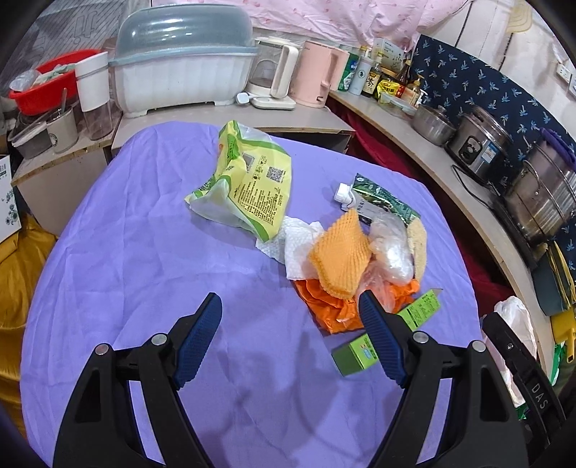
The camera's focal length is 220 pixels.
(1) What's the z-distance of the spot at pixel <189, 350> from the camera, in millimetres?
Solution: 70 mm
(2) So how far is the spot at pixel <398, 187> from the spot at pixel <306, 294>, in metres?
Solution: 0.342 m
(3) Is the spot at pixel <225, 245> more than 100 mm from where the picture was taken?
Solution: yes
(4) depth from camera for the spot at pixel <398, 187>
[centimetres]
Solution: 42.8 cm
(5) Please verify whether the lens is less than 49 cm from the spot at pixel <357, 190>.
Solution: yes
